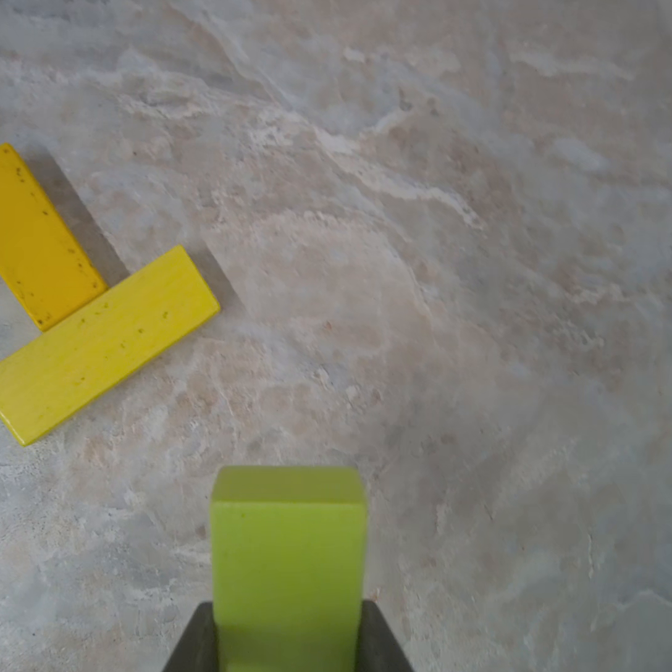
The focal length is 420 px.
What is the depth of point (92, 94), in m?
0.178
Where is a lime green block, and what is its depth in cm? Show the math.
Location: (286, 513)
Edge pixels: (214, 598), (361, 598)
Size in pixels = 361 − 214 = 147 px
Actual size ≈ 2.9 cm
Distance = focal length × actual size / size in pixels = 420 × 2.9 / 147 = 8.3 cm
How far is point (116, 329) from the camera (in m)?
0.166
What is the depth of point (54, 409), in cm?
16.0
